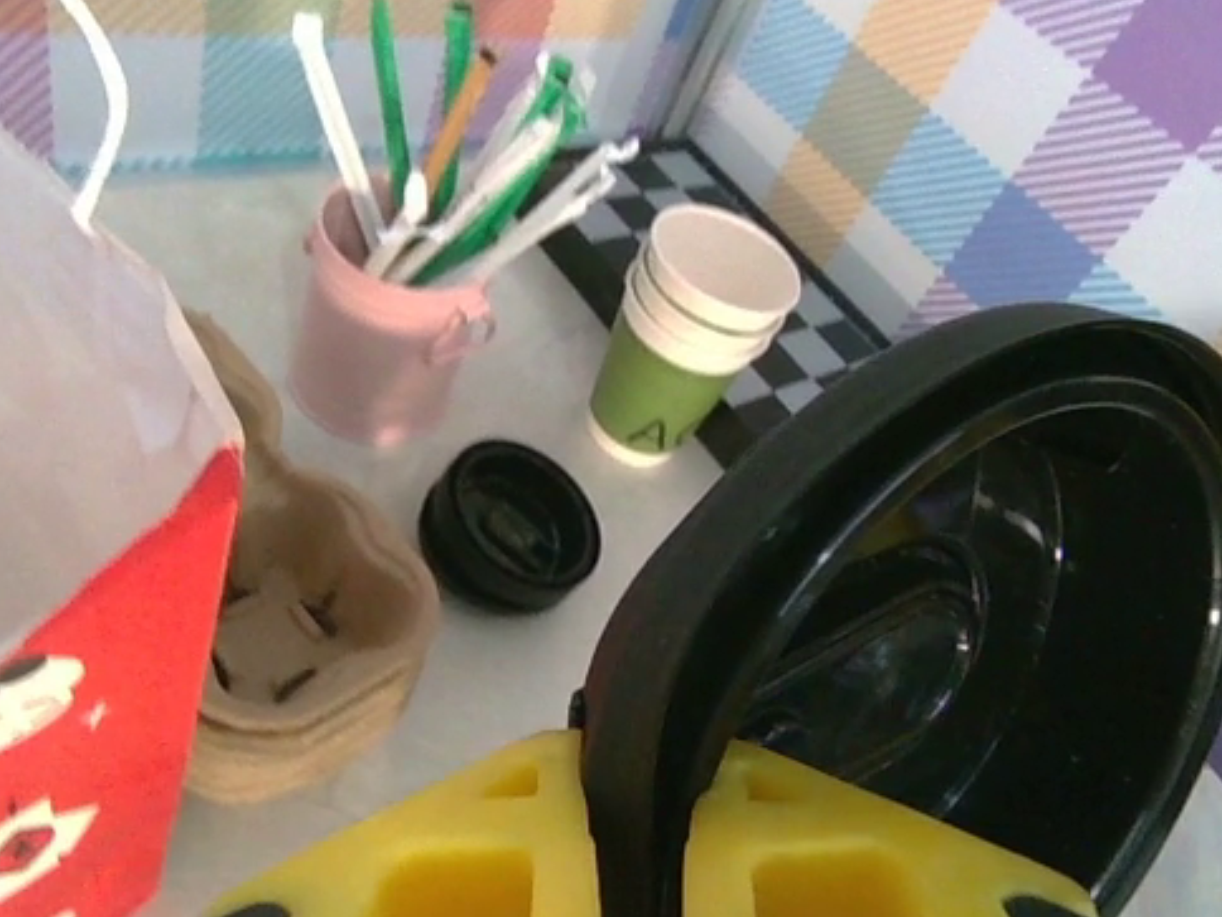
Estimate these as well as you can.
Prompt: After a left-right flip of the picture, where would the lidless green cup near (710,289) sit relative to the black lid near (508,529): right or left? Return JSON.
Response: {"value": "left"}

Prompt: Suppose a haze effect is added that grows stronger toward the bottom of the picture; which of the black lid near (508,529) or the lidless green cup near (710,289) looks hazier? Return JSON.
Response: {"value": "the black lid"}

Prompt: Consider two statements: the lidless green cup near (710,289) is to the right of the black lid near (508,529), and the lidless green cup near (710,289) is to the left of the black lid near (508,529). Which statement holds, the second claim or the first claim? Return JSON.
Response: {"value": "the first claim"}

